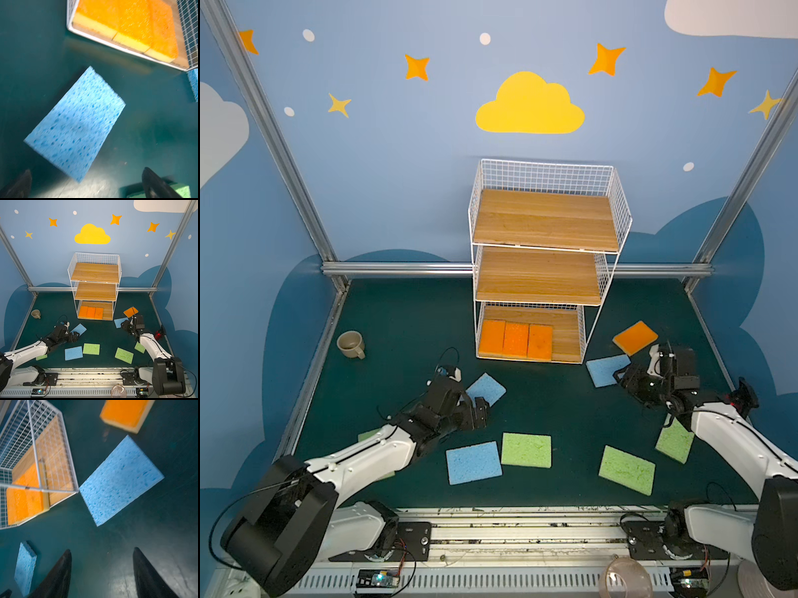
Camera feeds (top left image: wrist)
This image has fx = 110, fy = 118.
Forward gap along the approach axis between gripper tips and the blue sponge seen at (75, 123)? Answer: Approximately 2.0 in
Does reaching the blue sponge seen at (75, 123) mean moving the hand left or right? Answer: Left
